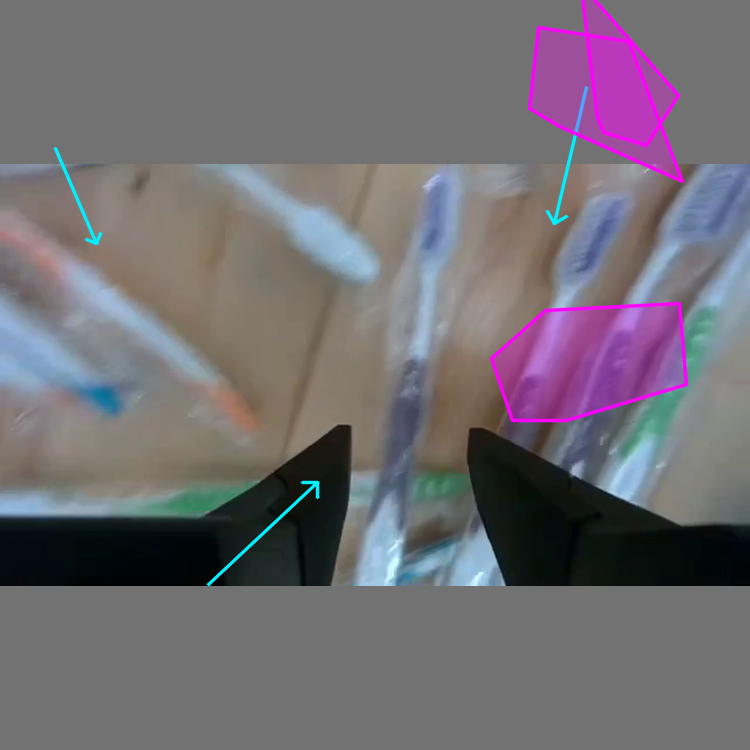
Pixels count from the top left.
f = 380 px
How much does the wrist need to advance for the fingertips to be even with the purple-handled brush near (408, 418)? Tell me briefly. Approx. 3.5 cm.
